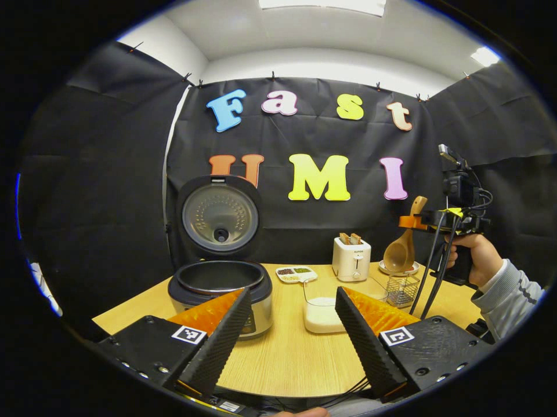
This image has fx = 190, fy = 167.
Of point column 258, row 325 and point column 362, row 175, the camera is farther from point column 362, row 175.
A string stretched from point column 362, row 175 to point column 191, row 274 would measure 93.2 cm.
The image puts point column 191, row 274 at a depth of 34.5 cm.
